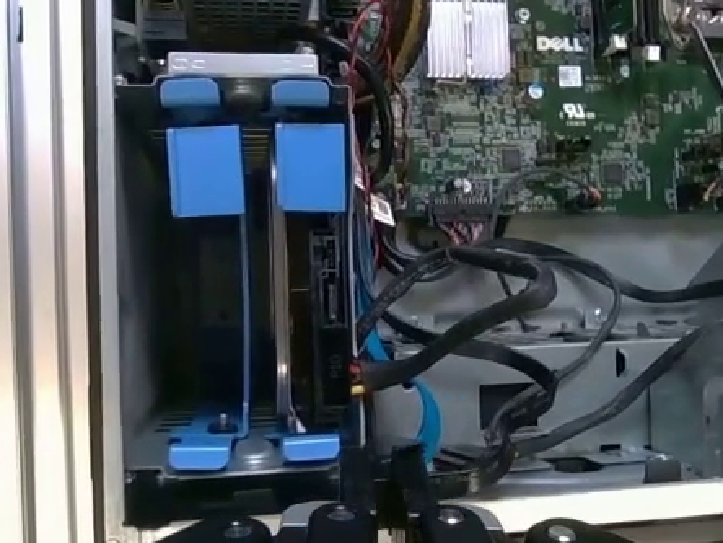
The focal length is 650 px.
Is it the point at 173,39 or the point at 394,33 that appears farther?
the point at 394,33

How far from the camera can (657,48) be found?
342 mm

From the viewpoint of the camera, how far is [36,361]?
1.027 ft

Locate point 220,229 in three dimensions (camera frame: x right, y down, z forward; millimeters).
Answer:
(-70, -21, 318)

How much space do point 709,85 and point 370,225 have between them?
0.231m

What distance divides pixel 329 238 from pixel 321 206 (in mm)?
11

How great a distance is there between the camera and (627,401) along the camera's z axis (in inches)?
9.90

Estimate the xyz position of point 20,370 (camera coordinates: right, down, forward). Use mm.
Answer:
(-170, 50, 311)

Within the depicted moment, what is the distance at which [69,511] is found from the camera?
312mm

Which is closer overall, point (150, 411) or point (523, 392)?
point (150, 411)

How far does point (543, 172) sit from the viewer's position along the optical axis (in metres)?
0.342

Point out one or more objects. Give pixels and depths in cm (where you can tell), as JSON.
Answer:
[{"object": "motherboard", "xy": [541, 92], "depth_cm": 34.2}, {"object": "blue wire", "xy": [425, 418]}]

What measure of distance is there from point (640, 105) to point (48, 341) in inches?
13.30

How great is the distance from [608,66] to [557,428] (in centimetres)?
21.0

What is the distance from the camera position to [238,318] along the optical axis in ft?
1.055

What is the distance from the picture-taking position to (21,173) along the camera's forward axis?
0.317 metres

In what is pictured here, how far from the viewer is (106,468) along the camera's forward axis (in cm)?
16.6

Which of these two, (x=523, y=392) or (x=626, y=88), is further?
(x=626, y=88)
